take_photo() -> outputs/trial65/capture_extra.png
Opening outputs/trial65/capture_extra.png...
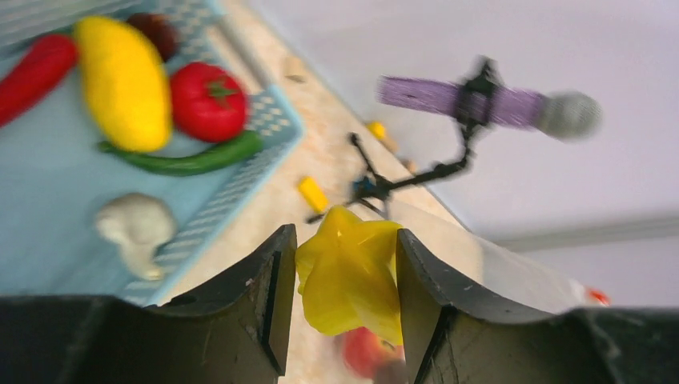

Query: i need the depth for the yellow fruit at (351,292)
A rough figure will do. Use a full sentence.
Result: As far as I can tell, the yellow fruit at (351,292) is 133 mm from the camera.
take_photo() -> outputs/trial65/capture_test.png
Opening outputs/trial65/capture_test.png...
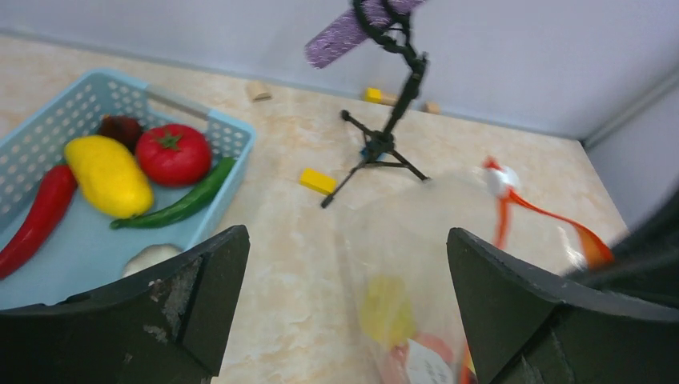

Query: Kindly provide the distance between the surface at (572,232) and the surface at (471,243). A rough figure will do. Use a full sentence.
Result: The vector from the surface at (572,232) to the surface at (471,243) has a length of 128 mm.
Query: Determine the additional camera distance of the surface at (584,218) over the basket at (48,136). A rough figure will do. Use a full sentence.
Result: From the viewpoint, the surface at (584,218) is farther than the basket at (48,136) by approximately 274 mm.
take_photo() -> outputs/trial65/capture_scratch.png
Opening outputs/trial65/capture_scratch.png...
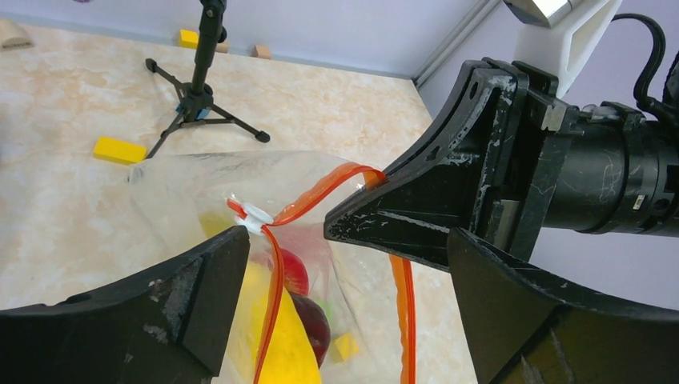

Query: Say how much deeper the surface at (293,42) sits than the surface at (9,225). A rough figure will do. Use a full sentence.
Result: The depth of the surface at (293,42) exceeds that of the surface at (9,225) by 322 mm.
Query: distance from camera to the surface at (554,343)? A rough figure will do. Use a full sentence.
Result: Seen from the camera, the surface at (554,343) lies at a depth of 71 mm.
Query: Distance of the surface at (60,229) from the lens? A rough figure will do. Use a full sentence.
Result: The z-distance from the camera to the surface at (60,229) is 348 mm.
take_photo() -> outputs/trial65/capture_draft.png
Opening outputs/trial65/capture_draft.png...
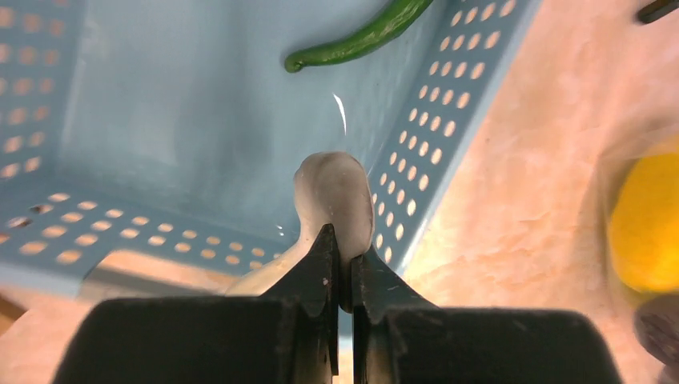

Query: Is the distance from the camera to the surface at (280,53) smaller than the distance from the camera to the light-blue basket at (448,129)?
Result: No
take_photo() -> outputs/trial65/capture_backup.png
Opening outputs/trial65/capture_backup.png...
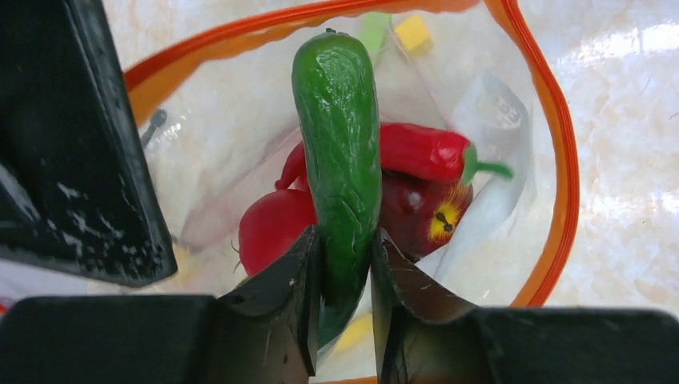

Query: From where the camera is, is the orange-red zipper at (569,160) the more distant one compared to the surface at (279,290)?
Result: Yes
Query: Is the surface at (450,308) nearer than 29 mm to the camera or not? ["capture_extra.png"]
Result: No
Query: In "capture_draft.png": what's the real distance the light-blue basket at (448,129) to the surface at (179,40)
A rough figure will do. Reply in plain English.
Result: Straight-line distance, the light-blue basket at (448,129) to the surface at (179,40): 160 mm.
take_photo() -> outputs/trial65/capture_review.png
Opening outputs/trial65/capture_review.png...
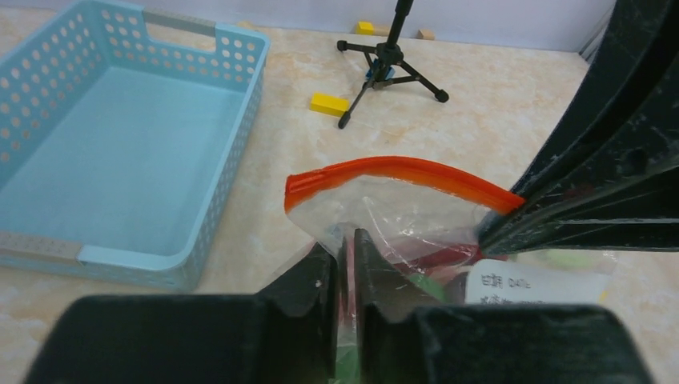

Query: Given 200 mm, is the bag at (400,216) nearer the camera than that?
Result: Yes
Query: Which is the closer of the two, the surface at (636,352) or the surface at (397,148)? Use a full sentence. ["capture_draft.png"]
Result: Comparing how far the surface at (636,352) and the surface at (397,148) are from the camera, the nearer is the surface at (397,148).
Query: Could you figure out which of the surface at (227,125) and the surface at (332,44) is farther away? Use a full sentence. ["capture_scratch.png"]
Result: Between the surface at (227,125) and the surface at (332,44), the more distant from the lens is the surface at (332,44).
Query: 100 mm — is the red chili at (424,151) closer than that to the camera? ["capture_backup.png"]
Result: No
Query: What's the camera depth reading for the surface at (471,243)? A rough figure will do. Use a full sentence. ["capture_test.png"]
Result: The estimated depth of the surface at (471,243) from the camera is 120 mm.
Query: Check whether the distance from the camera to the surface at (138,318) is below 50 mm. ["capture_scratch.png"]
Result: No
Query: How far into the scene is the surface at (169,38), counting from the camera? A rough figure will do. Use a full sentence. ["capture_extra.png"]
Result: Relative to the camera, the surface at (169,38) sits at a depth of 337 mm.
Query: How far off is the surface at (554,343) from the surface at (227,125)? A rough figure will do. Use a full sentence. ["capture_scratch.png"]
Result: As the crow flies, the surface at (227,125) to the surface at (554,343) is 508 mm.
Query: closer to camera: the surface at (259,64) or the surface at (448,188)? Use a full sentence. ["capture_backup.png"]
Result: Between the surface at (259,64) and the surface at (448,188), the one closer to the camera is the surface at (448,188).
